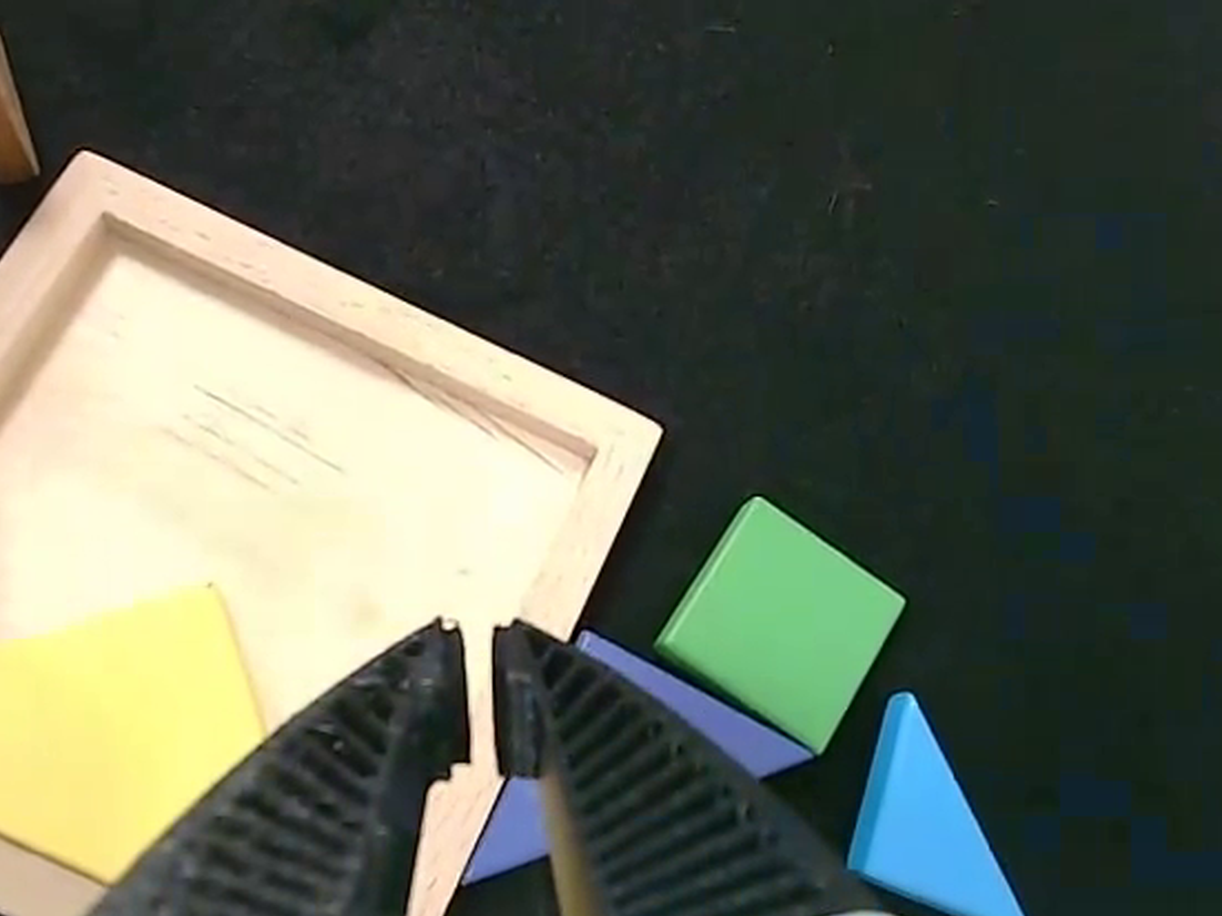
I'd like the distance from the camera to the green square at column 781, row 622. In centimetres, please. around 18.8 centimetres
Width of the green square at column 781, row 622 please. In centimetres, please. around 3.6 centimetres
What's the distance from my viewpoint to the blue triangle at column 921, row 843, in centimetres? around 18.2 centimetres
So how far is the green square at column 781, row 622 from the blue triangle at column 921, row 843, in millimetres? around 46 millimetres
